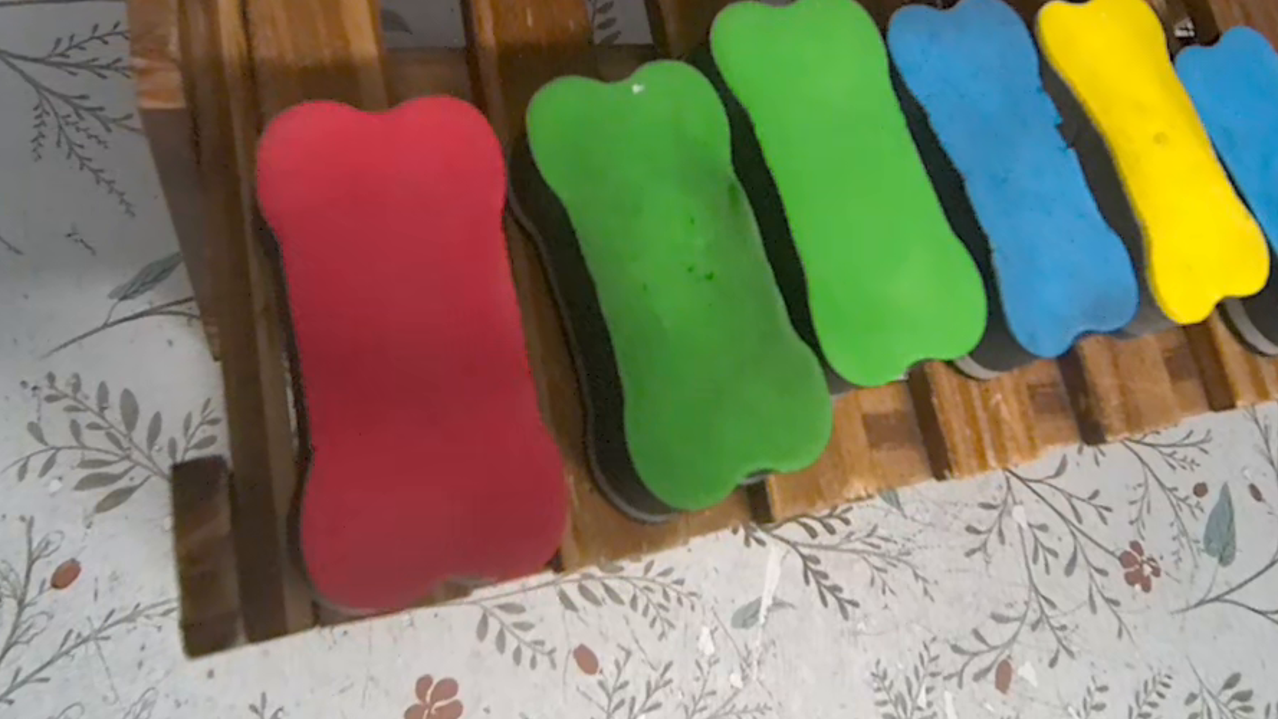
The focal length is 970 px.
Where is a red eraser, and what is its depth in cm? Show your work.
Position in the image: (439, 475)
Endpoints: (385, 112), (442, 584)
Size in the image = √((442 − 385)² + (584 − 112)²) = 475 px
True size ≈ 6.5 cm
Distance = focal length × true size ÷ size in the image = 970 × 6.5 ÷ 475 = 13.3 cm
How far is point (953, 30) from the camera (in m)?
0.195
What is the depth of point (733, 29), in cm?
17.6
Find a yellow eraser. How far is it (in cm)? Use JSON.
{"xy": [1109, 55], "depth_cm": 20.7}
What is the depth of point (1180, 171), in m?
0.203
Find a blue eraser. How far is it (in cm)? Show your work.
Position in the image: (965, 55)
Endpoints: (948, 7), (1082, 334)
Size in the image = √((1082 − 948)² + (334 − 7)²) = 353 px
True size ≈ 6.6 cm
Distance = focal length × true size ÷ size in the image = 970 × 6.6 ÷ 353 = 18.1 cm
